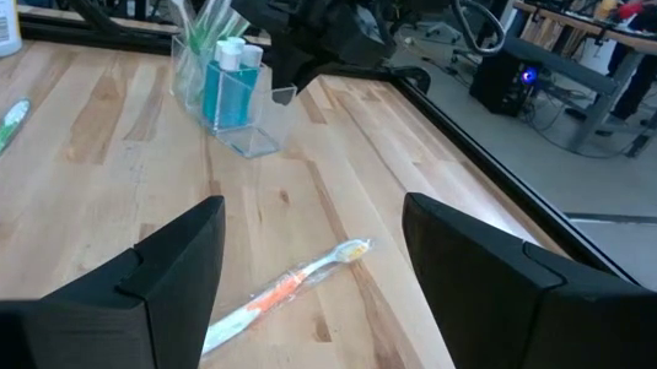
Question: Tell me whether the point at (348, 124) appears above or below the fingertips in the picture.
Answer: In the picture, the point at (348, 124) is above the fingertips.

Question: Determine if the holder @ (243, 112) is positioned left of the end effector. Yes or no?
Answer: yes

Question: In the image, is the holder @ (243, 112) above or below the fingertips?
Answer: The holder @ (243, 112) appears above the fingertips in the image.

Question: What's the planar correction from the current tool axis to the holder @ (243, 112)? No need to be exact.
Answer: The gripper should go 6 cm left and 7 cm down.

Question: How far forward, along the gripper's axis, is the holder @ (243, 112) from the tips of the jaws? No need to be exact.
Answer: About 37 cm along the axis.

